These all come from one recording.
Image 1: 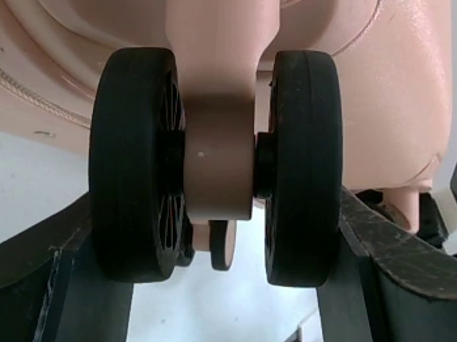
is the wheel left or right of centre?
left
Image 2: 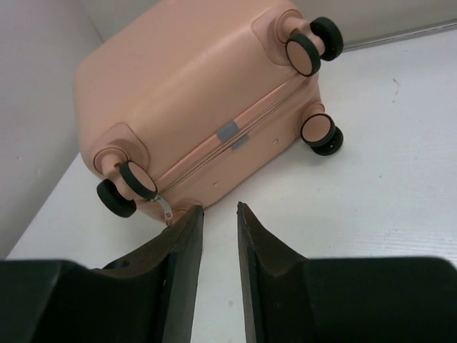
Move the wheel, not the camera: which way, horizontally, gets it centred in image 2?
left
